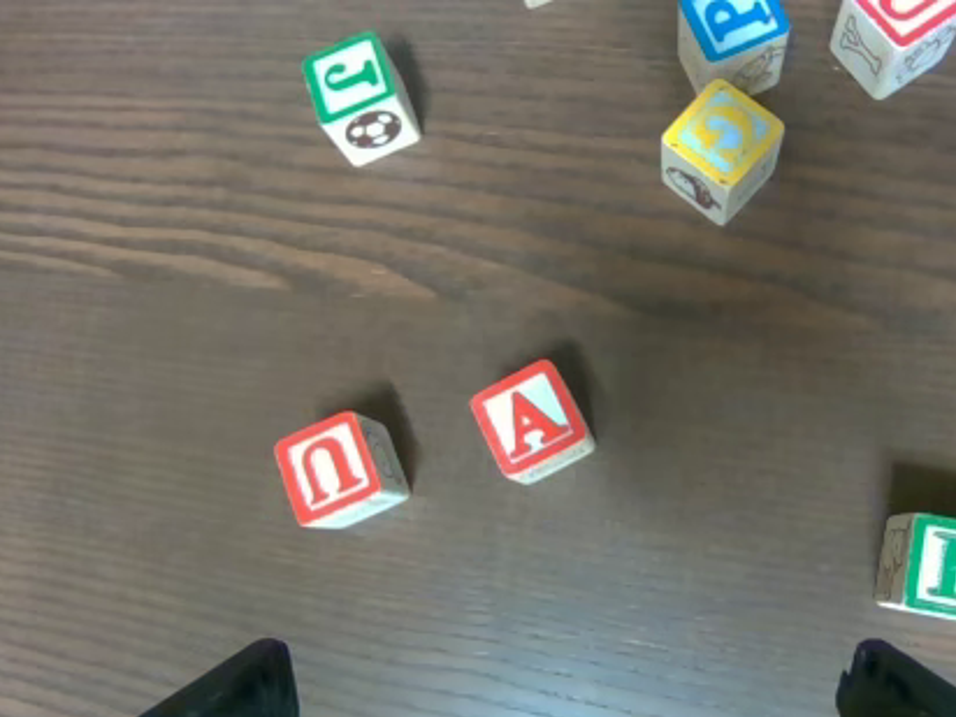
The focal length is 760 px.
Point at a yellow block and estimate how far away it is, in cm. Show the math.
Pixel: (725, 131)
Opposite edges: (697, 168), (751, 99)
Size in pixels = sqrt((751 - 697)^2 + (168 - 99)^2) = 88 px
True size: about 3.0 cm
Depth = focal length * true size / size in pixels = 760 * 3.0 / 88 = 25.9 cm
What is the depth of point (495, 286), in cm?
28.4
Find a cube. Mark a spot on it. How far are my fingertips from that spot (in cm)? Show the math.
Where the fingertips would meet: pixel (554, 686), depth: about 9.5 cm
Cube: pixel (358, 91), depth: about 27.2 cm
Forward = object depth - fingertip depth = 27.2 - 9.5 = 17.7 cm
Right of the fingertips: about -7.3 cm
Down from the fingertips: about -15.2 cm
Total distance = sqrt(forward^2 + right^2 + down^2) = sqrt(17.7^2 + (-7.3)^2 + (-15.2)^2) = 24.4 cm
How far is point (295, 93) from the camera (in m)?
0.31
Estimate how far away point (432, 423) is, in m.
0.28
